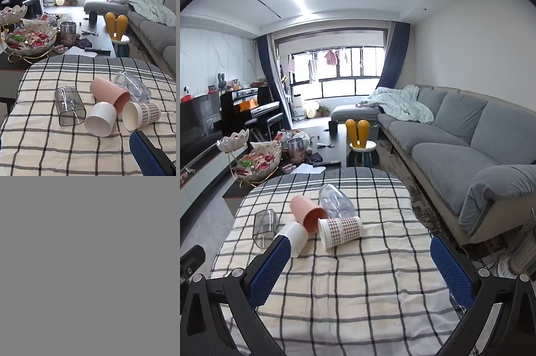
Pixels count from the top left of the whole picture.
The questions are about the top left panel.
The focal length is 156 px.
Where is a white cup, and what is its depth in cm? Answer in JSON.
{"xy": [101, 120], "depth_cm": 32.9}
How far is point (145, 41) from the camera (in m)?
1.56
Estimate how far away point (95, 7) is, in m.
2.33
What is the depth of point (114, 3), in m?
2.35
